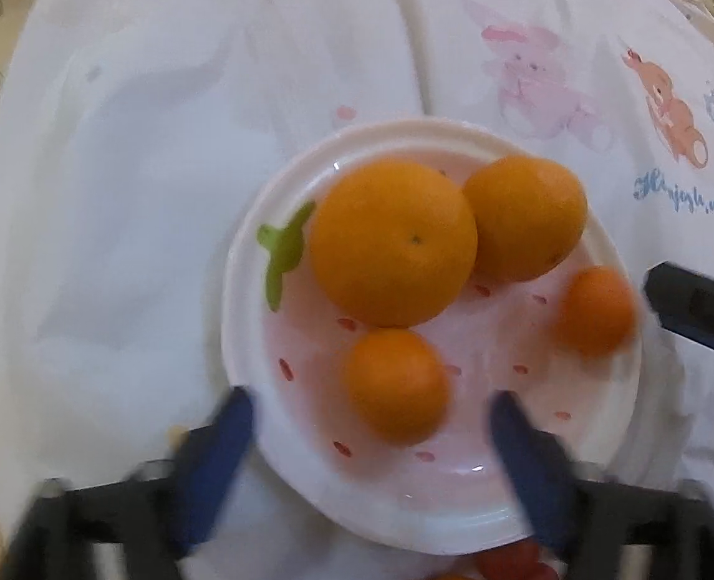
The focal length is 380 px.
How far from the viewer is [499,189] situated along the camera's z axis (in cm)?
14.3

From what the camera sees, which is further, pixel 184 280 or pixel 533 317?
pixel 533 317

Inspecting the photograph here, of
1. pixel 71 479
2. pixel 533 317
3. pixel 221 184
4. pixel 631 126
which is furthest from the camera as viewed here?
pixel 631 126

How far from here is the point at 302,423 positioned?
13.6cm

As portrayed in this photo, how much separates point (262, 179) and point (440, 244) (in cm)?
8.9

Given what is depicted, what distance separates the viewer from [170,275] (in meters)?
0.140

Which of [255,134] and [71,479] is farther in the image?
[255,134]

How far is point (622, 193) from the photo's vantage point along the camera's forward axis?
20.5cm

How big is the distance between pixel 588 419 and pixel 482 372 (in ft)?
0.196

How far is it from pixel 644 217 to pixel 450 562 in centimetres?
23.1

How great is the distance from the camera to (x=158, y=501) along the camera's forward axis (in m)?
0.063

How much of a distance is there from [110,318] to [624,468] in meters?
0.254

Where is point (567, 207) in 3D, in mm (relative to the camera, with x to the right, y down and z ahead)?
(88, -35, 142)

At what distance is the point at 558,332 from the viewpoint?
17.7 centimetres

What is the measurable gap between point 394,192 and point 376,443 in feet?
0.321

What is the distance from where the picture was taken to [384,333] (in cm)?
12.6

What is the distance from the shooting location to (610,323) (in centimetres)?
14.5

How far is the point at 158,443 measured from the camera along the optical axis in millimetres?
118

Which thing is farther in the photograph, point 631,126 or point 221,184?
point 631,126

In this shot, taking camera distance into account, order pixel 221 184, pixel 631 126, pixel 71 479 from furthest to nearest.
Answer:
pixel 631 126 > pixel 221 184 > pixel 71 479

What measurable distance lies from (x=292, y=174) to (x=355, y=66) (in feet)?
0.313

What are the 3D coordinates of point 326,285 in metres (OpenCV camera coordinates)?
(-0.011, -0.002, 0.140)

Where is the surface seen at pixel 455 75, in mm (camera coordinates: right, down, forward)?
(61, -135, 208)
